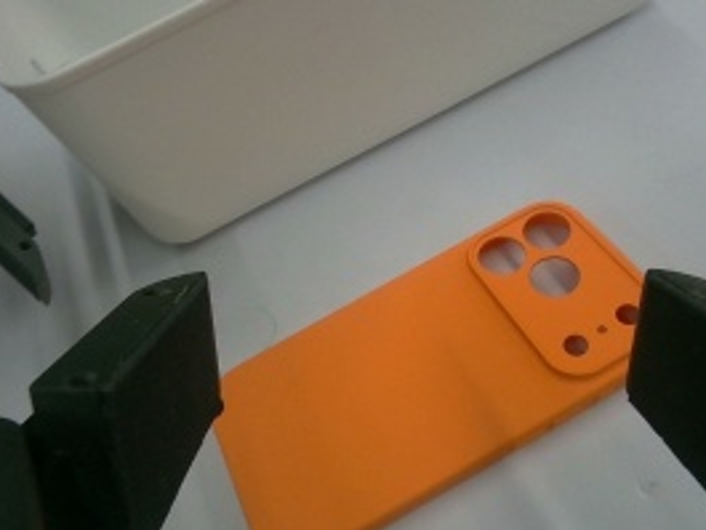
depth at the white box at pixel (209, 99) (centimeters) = 20.6
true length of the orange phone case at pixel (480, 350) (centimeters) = 14.8
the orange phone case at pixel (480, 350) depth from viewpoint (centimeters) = 19.2
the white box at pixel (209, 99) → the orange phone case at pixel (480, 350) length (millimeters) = 130
